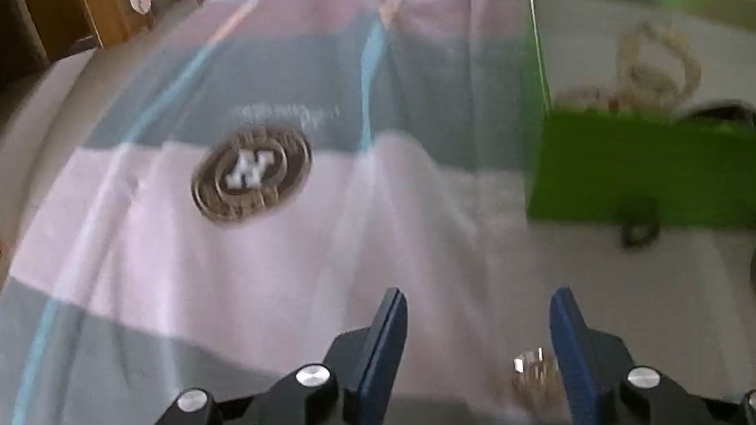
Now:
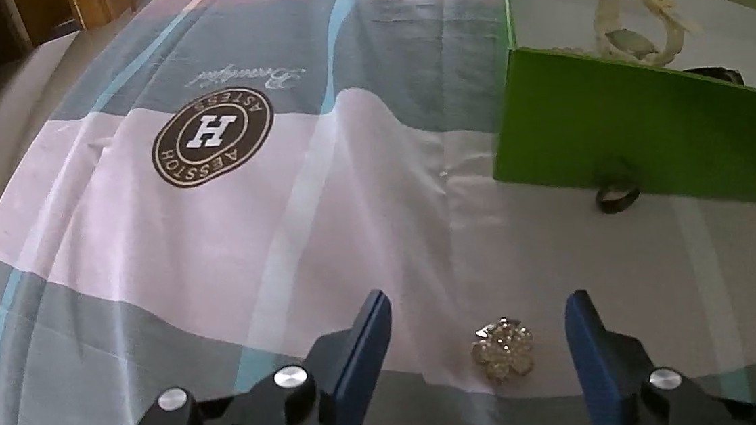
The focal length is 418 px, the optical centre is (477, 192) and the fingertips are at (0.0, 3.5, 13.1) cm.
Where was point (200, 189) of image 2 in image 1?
[243, 228]
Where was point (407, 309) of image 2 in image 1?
[448, 340]
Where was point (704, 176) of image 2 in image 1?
[719, 209]
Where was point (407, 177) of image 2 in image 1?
[444, 217]
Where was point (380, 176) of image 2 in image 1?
[419, 217]
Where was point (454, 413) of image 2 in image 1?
out of view
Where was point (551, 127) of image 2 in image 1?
[581, 173]
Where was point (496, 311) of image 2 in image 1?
[531, 343]
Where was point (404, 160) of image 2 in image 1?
[441, 200]
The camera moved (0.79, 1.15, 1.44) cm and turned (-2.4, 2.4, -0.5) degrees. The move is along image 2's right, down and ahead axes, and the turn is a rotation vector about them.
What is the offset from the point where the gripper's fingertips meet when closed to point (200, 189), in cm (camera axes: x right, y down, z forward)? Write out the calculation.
Match in image 1: (243, 228)
Lens distortion: too large to triangulate
Depth by eye ≈ 18.2 cm
Right of the camera ≈ -14.3 cm
Down from the camera ≈ -0.2 cm
From the fingertips = (right, down, depth) − fingertips = (-14.3, -0.2, 18.2) − (0.0, 3.5, 13.1) = (-14.3, -3.7, 5.1) cm
Between the fingers? no
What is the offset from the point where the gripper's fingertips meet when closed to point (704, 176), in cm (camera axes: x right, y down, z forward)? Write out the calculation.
Match in image 1: (719, 209)
Lens distortion: too large to triangulate
Depth by eye ≈ 18.6 cm
Right of the camera ≈ 11.3 cm
Down from the camera ≈ -0.8 cm
From the fingertips = (right, down, depth) − fingertips = (11.3, -0.8, 18.6) − (0.0, 3.5, 13.1) = (11.3, -4.3, 5.5) cm
Between the fingers? no
